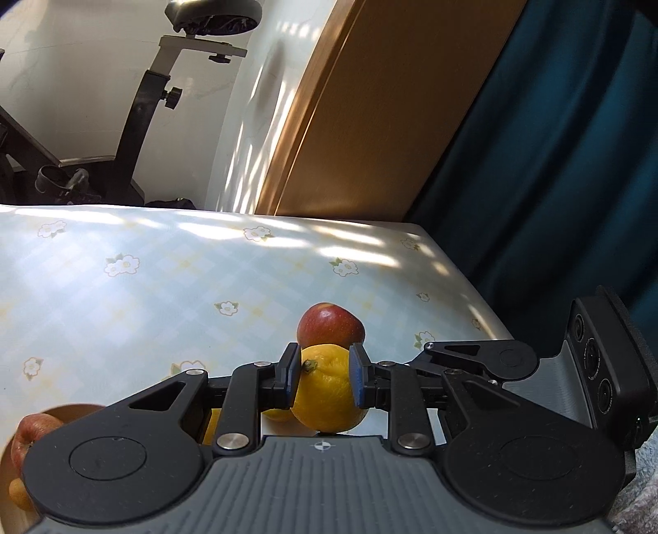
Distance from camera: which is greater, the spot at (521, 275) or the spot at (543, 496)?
the spot at (521, 275)

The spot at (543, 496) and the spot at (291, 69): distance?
approx 24.6in

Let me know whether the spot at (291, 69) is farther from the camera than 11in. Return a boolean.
true

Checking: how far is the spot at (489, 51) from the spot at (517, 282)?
Roughly 18.5in.

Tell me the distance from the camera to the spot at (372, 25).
Looks like 12.6in.

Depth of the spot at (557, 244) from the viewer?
Estimated at 18.5in.

